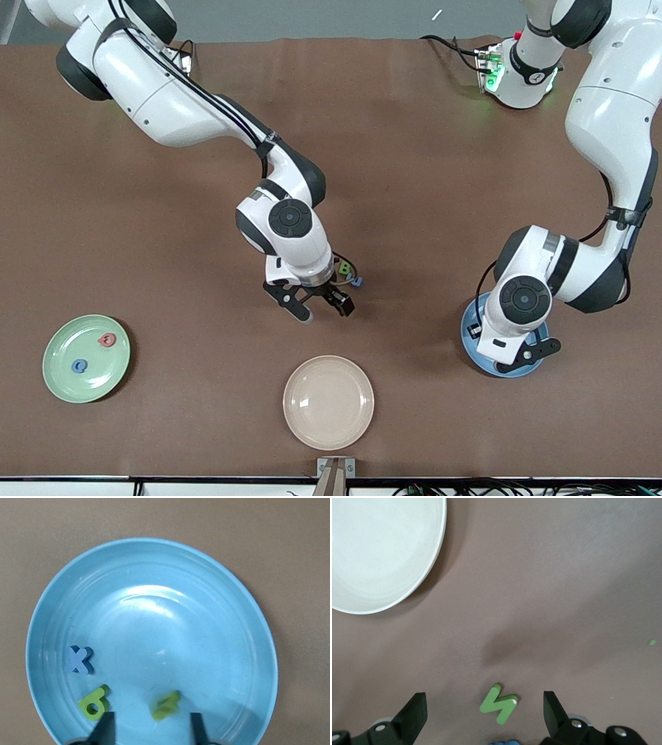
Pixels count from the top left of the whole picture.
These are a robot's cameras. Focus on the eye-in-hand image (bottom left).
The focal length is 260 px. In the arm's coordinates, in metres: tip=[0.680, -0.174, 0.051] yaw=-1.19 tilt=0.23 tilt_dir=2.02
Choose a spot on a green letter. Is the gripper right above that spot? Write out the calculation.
Green letter: pixel (94, 703)
Where the gripper would land: (166, 710)
Offset right in the picture: about -0.068 m
Offset up in the picture: about -0.002 m
Picture right, in the arm's axes = (cos(yaw), sin(yaw)) = (cos(-1.19), sin(-1.19)) = (0.372, -0.928)
Picture up, in the arm's axes = (-sin(yaw), cos(yaw)) = (0.928, 0.372)
Move = offset right * picture right + offset up * picture up = -0.068 * (0.372, -0.928) + (-0.002) * (0.928, 0.372) = (-0.027, 0.062) m
Target = tip + move = (0.680, -0.174) + (-0.027, 0.062) = (0.653, -0.112) m
Length of the move = sqrt((-0.027)^2 + 0.062^2) = 0.068 m
Lined up (within 0.02 m)? 0.068 >= 0.02, so no
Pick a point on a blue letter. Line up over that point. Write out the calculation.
Blue letter: pixel (78, 659)
Where the gripper would land: (166, 710)
Offset right in the picture: about -0.079 m
Offset up in the picture: about 0.039 m
Picture right, in the arm's axes = (cos(yaw), sin(yaw)) = (cos(-1.19), sin(-1.19)) = (0.372, -0.928)
Picture up, in the arm's axes = (-sin(yaw), cos(yaw)) = (0.928, 0.372)
Move = offset right * picture right + offset up * picture up = -0.079 * (0.372, -0.928) + 0.039 * (0.928, 0.372) = (0.007, 0.088) m
Target = tip + move = (0.680, -0.174) + (0.007, 0.088) = (0.687, -0.086) m
Length of the move = sqrt(0.007^2 + 0.088^2) = 0.088 m
Already lined up (within 0.02 m)? 0.088 >= 0.02, so no
